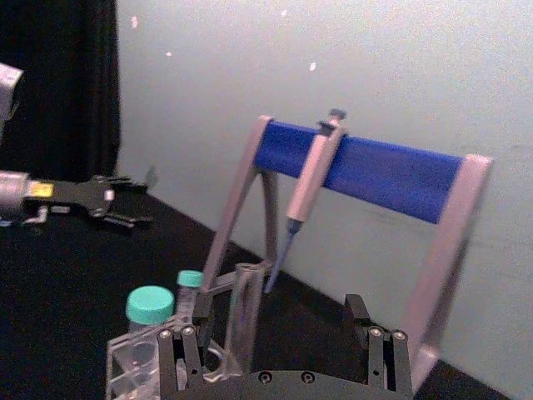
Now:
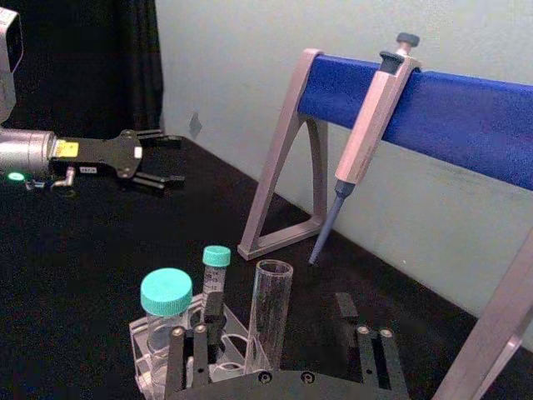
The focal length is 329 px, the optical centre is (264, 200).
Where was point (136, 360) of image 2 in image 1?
[112, 380]
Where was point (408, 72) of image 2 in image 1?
[339, 137]
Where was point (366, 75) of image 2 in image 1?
[308, 138]
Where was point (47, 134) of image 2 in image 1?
[24, 175]
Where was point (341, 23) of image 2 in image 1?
[286, 97]
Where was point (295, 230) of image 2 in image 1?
hidden
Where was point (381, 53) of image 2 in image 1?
[320, 122]
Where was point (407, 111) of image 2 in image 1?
[340, 165]
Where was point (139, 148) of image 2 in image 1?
[110, 192]
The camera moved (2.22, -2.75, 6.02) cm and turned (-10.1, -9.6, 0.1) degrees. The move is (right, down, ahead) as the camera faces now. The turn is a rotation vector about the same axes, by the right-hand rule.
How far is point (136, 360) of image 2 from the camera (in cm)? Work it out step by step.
In image 1: (112, 380)
Lens distortion: small
Corrected for the turn = (112, 380) rotated by (10.1, 9.6, -0.1) degrees = (183, 303)
Disparity in y = 303 − 360 = -57 px
Pixels from centre = 303 − 200 = 103 px
Depth = (focal length × move down − pixels from centre × move ahead) ÷ disparity = (329 × (-2.75) − 103 × 6.02) ÷ (-57) = (-904.75 − 620.06) ÷ (-57) = -1524.81 ÷ (-57) = 26.8 cm
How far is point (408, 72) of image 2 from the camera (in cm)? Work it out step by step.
In image 1: (339, 137)
Lens distortion: small
Corrected for the turn = (339, 137) rotated by (10.1, 9.6, -0.1) degrees = (406, 68)
Disparity in y = 68 − 72 = -4 px, too small to triangulate
Depth ≈ 28.5 cm
